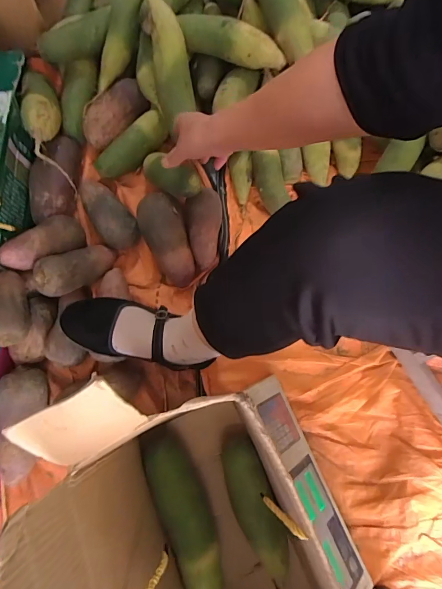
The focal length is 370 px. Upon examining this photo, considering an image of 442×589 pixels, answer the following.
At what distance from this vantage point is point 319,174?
2.318 ft

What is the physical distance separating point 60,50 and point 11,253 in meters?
0.41

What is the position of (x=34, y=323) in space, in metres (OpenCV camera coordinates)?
(-0.305, 0.047, 0.599)

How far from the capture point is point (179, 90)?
62.3 centimetres

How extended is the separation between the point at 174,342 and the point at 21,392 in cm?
24.5

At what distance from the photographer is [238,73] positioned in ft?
2.12

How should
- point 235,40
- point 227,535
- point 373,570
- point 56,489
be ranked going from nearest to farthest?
1. point 56,489
2. point 227,535
3. point 373,570
4. point 235,40

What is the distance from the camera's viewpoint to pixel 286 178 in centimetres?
69.0

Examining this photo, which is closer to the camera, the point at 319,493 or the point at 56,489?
the point at 56,489

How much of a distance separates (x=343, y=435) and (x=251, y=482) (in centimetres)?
22.7

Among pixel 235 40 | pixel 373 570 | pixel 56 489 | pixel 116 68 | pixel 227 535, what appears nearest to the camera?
pixel 56 489

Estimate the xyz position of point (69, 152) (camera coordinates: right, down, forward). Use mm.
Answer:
(-276, -259, 669)

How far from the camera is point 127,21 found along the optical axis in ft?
2.16

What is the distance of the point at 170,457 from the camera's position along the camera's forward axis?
462 millimetres

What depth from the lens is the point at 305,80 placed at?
334mm

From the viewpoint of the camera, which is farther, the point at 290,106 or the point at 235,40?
the point at 235,40

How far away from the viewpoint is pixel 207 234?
0.64m

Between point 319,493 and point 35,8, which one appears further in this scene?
point 35,8

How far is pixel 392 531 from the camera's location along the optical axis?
559mm

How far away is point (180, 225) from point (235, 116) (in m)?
0.24

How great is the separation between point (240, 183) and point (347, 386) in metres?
0.41

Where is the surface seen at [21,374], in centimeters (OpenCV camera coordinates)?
(-30.3, 12.2, 55.7)

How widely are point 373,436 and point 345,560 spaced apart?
185 mm
